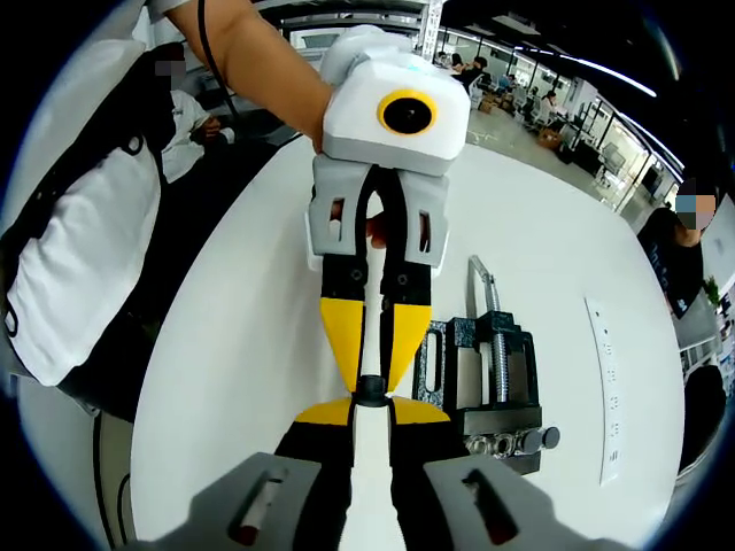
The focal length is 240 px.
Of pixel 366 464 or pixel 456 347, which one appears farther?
pixel 456 347

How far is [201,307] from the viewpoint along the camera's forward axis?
0.22 metres

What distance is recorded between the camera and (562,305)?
0.26 metres

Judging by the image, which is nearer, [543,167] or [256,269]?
[256,269]

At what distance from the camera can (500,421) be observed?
146mm

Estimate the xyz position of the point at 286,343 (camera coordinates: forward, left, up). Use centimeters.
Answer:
(21.3, 7.9, -5.5)

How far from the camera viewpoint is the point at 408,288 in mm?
126

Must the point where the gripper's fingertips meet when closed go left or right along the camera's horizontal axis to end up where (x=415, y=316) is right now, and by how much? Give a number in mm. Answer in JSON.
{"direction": "right", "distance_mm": 19}

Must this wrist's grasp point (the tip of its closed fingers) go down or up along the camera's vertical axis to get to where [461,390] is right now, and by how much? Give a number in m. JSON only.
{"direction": "down", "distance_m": 0.026}

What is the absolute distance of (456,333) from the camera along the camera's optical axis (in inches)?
8.26

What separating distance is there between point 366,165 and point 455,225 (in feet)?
0.75

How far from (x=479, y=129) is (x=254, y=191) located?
11.586 ft

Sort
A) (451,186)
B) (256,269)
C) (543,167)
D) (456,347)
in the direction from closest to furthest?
(456,347) → (256,269) → (451,186) → (543,167)

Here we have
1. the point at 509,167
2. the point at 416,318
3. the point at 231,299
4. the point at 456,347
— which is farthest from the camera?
the point at 509,167

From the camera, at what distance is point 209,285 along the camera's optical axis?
0.24 m

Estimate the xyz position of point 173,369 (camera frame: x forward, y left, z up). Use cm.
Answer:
(18.0, 20.5, -8.8)

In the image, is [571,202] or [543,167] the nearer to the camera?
[571,202]

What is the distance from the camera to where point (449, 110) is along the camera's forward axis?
8.9 cm

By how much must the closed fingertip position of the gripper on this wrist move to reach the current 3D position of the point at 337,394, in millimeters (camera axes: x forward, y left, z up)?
(67, 33, -33)

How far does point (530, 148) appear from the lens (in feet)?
8.63

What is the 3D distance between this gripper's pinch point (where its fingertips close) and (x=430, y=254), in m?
0.08

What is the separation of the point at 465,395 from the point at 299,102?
0.976 ft

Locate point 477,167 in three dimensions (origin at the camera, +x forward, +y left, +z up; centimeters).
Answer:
(44.5, -23.0, 25.5)

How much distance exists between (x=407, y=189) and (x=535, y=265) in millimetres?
275

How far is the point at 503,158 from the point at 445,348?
1.843ft

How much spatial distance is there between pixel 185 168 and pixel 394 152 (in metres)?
0.97

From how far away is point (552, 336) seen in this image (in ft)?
0.77
